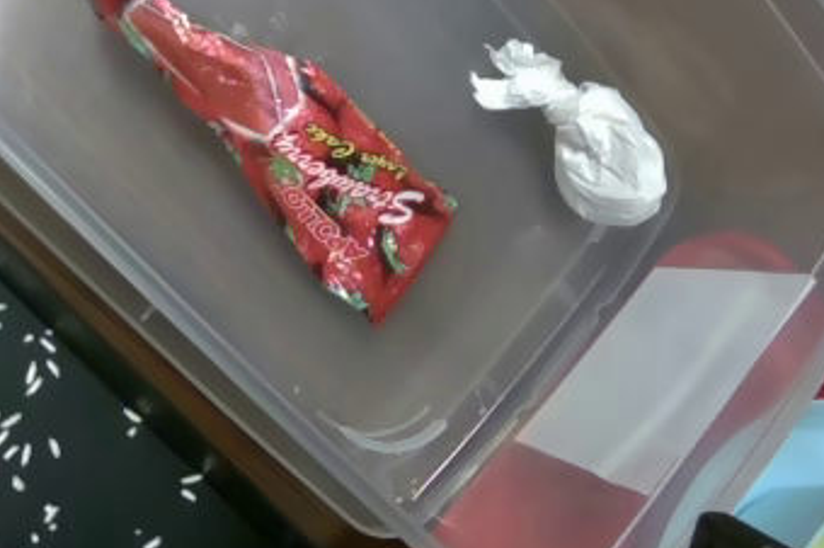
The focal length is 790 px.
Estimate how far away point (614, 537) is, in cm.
19.7
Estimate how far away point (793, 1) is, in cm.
21.3
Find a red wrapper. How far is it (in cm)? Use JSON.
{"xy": [270, 144], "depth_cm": 25.2}
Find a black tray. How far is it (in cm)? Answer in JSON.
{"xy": [139, 493], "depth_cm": 24.7}
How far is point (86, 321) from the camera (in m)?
0.240
